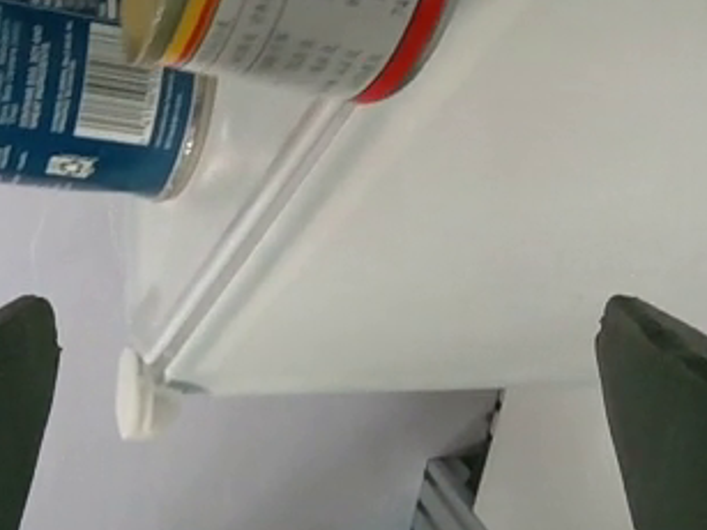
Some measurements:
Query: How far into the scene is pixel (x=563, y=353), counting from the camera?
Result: 37.5cm
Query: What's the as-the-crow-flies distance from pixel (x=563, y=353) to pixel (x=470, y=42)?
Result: 23.0cm
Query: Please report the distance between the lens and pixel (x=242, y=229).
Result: 24.9cm
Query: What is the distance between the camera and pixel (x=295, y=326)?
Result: 29.9cm
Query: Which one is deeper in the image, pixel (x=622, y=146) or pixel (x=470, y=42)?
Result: pixel (x=622, y=146)
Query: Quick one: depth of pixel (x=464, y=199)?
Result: 23.0cm
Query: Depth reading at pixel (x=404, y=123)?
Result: 19.3cm
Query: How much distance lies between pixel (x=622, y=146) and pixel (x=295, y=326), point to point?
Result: 12.7cm
